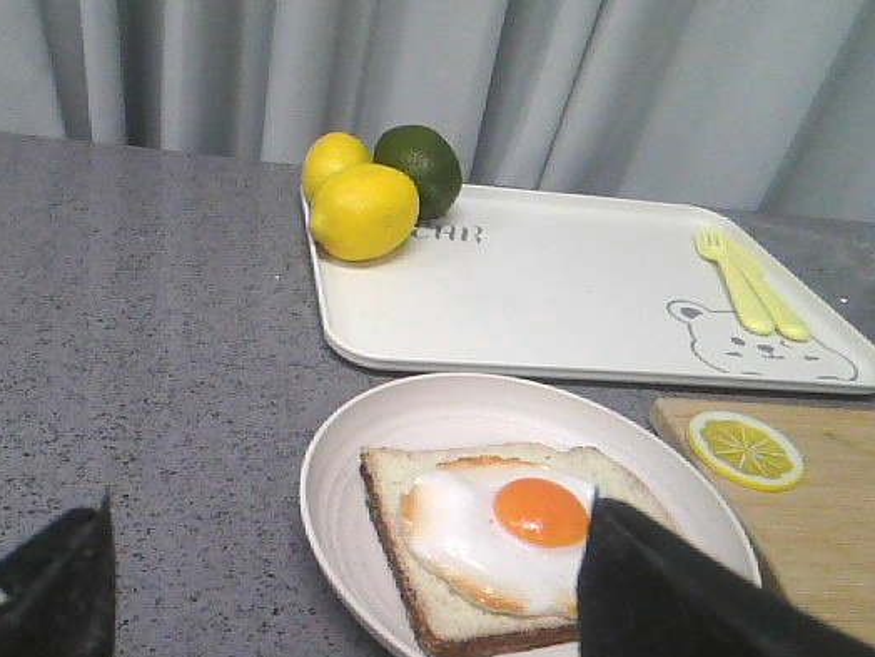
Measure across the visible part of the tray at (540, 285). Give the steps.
Real span ≈ 37.5 cm
Opposite edges: (314, 271), (818, 298)
Apparent span = √((818 - 314)² + (298 - 271)²) = 505 px
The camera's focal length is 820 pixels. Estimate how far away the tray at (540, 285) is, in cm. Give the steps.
Distance = focal length × real span / apparent span = 820 × 37.5 / 505 = 60.9 cm
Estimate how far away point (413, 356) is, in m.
0.471
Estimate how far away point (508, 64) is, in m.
0.704
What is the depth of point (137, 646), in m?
0.305
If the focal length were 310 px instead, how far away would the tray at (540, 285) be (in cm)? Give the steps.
Distance = focal length × real span / apparent span = 310 × 37.5 / 505 = 23.0 cm
